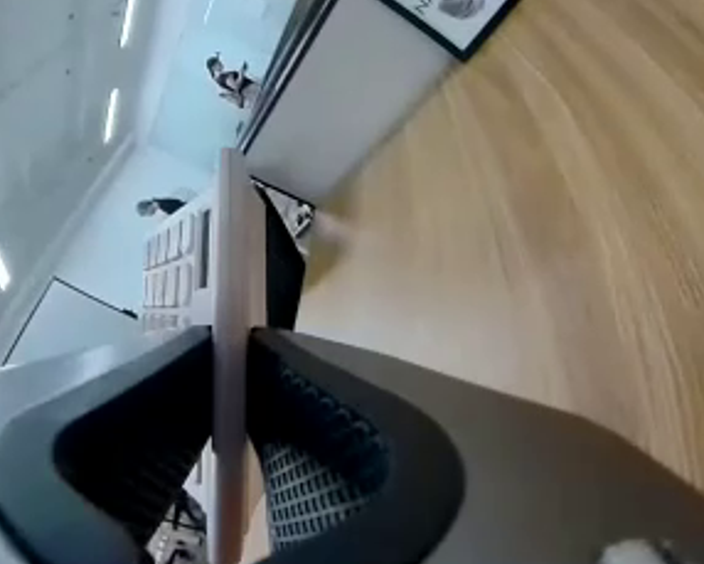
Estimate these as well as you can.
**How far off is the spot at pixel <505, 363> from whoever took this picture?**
36.3 centimetres

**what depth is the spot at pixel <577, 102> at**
34.4 centimetres

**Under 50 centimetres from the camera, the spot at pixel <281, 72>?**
nope

